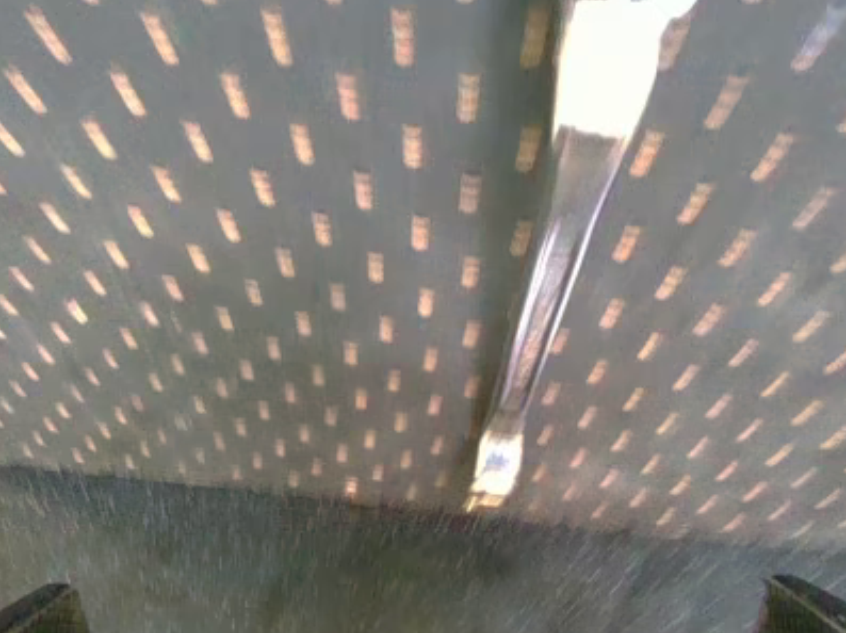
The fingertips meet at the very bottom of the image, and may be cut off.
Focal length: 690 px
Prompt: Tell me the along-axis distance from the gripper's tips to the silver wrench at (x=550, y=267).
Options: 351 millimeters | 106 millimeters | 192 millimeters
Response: 106 millimeters

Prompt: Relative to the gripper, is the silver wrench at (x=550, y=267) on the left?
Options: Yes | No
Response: No

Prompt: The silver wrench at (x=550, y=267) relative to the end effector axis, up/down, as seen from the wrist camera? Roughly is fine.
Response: 19 millimeters up

